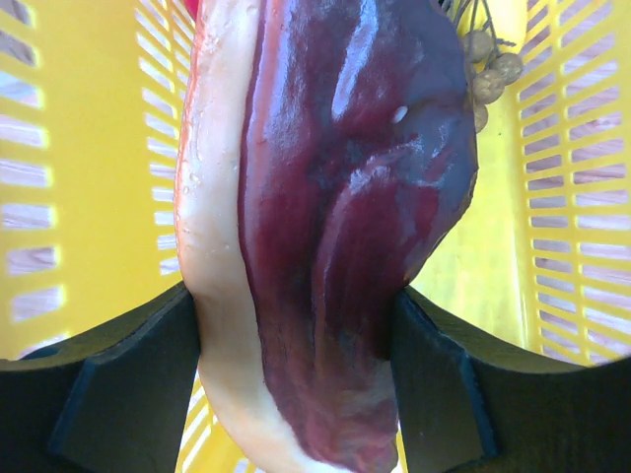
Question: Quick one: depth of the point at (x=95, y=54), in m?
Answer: around 0.182 m

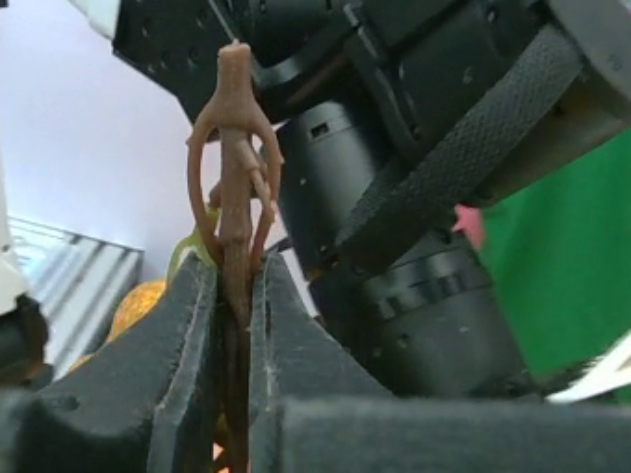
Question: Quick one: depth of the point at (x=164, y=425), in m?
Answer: around 0.063 m

